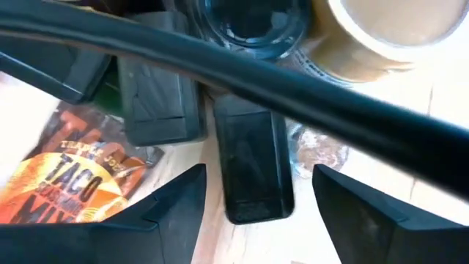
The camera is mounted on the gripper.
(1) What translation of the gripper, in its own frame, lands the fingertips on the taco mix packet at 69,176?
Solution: 0.127m left, then 0.029m down, then 0.046m forward
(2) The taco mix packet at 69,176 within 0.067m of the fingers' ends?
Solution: no
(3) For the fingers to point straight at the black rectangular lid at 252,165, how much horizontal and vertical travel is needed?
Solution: 0.005m left, then 0.007m up
